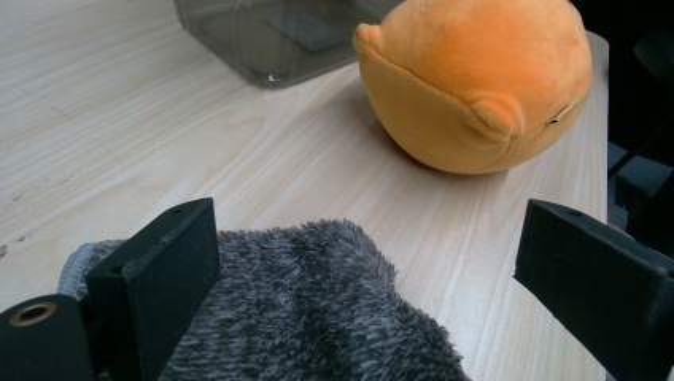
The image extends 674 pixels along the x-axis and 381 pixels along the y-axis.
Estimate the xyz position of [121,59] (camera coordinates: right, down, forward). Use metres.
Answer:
(-0.157, -0.096, 0.250)

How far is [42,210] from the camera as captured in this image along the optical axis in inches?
6.54

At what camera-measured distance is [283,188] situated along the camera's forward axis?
0.20 m

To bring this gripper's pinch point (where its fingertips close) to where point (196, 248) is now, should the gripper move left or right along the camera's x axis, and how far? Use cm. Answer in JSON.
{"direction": "left", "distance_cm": 4.3}

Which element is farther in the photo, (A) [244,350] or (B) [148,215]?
(B) [148,215]

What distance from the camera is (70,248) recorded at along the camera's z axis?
15.7 centimetres

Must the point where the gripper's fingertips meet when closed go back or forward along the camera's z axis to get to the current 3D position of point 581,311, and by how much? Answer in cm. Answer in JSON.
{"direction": "back", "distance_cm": 4.4}

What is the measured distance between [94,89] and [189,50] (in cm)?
7.8

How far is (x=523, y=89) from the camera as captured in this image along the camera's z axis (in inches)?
6.54

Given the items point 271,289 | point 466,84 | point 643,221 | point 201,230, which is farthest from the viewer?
point 643,221

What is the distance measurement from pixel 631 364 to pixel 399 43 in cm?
17.0

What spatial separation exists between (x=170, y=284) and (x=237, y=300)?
0.226ft

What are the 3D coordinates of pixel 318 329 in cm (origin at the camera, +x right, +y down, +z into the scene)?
(-0.7, 5.2, 12.8)

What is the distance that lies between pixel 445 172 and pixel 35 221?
231 millimetres

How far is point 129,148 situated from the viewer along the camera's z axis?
0.20 meters

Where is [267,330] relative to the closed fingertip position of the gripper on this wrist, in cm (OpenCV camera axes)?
(-3.6, 4.5, 1.5)

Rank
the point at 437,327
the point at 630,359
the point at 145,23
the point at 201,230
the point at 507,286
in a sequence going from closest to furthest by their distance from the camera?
the point at 630,359
the point at 201,230
the point at 437,327
the point at 507,286
the point at 145,23

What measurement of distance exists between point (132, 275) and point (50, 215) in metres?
0.15

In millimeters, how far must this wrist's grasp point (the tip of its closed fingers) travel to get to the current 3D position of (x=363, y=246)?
40

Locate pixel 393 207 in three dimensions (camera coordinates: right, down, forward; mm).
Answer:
(34, 10, 208)

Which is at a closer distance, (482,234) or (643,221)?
(482,234)

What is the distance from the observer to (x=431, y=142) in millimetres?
196

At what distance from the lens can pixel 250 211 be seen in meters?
0.19

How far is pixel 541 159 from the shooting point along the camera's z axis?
0.870ft

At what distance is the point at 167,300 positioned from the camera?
70 millimetres

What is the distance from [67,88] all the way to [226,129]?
0.348ft

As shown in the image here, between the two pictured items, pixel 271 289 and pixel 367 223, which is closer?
pixel 271 289
